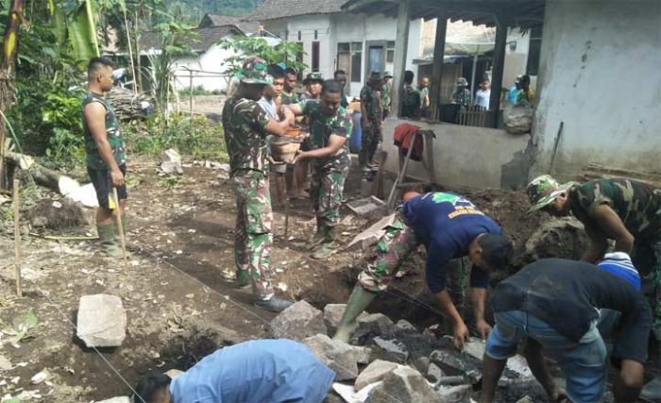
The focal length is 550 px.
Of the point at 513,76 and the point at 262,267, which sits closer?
the point at 262,267

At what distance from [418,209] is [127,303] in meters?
2.40

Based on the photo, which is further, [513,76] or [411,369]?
[513,76]

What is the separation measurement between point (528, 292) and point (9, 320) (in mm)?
3442

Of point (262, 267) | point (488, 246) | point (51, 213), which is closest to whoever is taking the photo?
point (488, 246)

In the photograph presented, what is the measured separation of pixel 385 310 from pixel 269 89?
10.4 ft

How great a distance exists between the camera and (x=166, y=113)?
12.4m

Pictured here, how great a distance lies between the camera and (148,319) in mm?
4168

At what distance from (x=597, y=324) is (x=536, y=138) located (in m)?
4.29

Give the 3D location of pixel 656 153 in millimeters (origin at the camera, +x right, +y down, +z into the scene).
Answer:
(3423, -505, 5797)

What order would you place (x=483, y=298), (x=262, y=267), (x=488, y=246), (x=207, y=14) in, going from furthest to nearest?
(x=207, y=14)
(x=262, y=267)
(x=483, y=298)
(x=488, y=246)

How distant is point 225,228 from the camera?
6.82m

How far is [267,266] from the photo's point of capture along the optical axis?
4.56m

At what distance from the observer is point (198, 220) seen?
23.3 feet

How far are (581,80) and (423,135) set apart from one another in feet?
7.06

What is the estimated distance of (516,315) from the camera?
8.62 ft

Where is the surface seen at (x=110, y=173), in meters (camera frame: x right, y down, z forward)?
(-1.99, -0.26, 4.99)

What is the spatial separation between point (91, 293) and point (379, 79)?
6.47 m

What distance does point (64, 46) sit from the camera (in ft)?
25.9

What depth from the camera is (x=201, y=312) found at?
14.4 feet

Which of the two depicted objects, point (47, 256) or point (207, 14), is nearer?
point (47, 256)

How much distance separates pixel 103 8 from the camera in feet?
31.2

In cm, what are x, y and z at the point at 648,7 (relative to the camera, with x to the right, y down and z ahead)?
(327, -200, 568)
